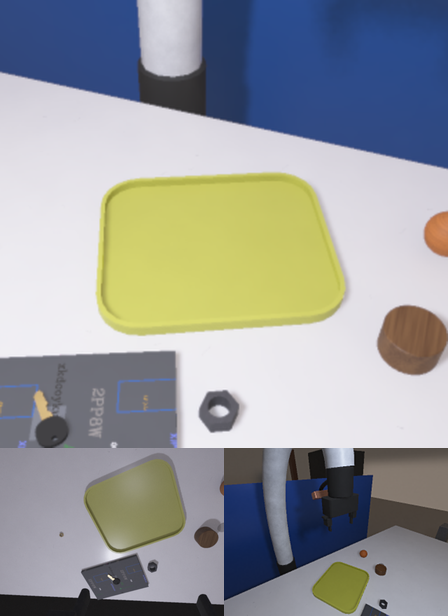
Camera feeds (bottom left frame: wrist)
L/R offset to the tray from the tips? -> Left: 4 millimeters
Tell me whether the key sits left of the fingers. (yes/no) -> Yes
How far should you strafe to line up with the cylinder? -> Right: 170 millimeters
What forward distance along the gripper's pointing direction separates the fingertips from the tray? -> 263 millimeters
What's the fingertip-to-target distance if the target is the coin? -> 351 millimeters
if the hand moves 400 millimeters straight ahead, does it still fall short of the key
(yes/no) -> No
